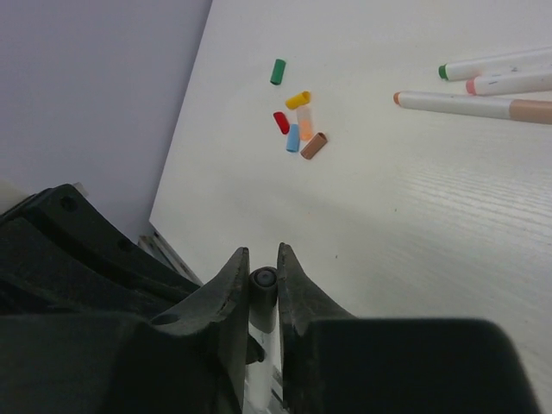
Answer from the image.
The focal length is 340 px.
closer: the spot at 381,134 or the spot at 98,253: the spot at 98,253
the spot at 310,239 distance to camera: 13 in
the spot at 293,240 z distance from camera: 14 in
